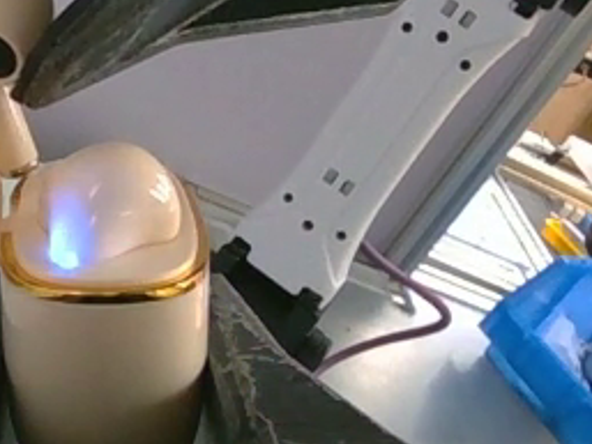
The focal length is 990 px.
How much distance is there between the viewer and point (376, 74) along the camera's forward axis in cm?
51.7

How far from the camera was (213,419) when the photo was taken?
0.111m

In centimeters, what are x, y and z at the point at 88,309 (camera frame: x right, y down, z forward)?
(-2.0, 0.8, 9.4)

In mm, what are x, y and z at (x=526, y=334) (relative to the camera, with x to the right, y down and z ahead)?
(194, 97, 914)

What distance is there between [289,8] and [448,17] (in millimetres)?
363

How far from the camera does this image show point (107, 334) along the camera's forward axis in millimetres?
96

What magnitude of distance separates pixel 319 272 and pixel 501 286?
23.55 inches

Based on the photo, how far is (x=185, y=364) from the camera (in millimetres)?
103

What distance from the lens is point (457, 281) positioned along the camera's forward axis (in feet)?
3.467

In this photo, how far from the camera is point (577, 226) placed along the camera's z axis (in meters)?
1.492

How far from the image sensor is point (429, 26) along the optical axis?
503 millimetres

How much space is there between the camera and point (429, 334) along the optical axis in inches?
36.61

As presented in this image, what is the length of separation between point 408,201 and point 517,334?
0.151 meters

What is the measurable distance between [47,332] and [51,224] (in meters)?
0.011

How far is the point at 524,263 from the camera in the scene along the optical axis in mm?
1195

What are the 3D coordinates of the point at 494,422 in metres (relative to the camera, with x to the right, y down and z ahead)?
(0.159, 0.165, 0.872)
